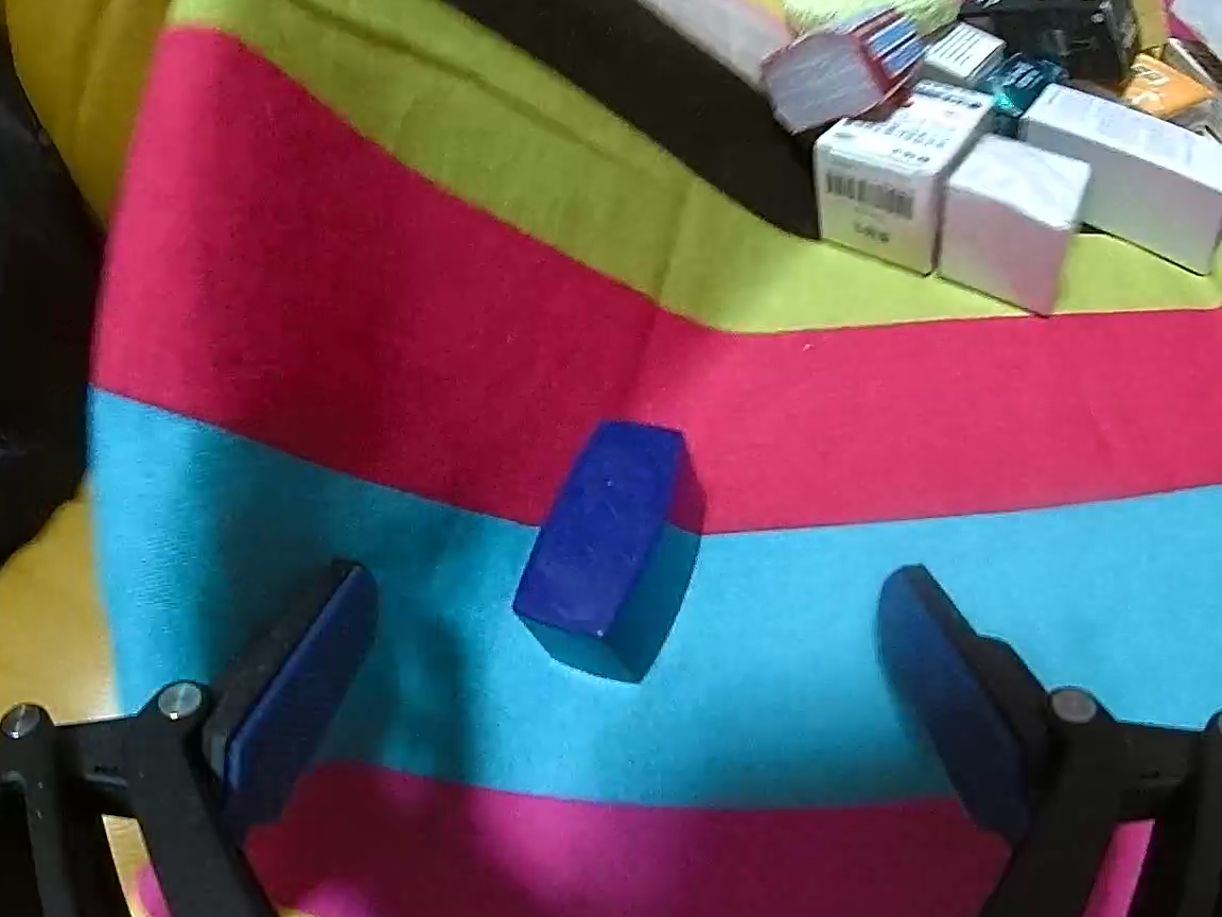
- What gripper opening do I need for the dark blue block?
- 3 cm, roughly.
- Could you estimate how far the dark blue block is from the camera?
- Estimated at 12 cm.
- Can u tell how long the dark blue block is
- Around 5 cm, longest side.
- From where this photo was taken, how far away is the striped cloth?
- Its depth is about 13 cm.
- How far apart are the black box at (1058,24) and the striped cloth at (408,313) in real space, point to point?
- Close to 27 cm.
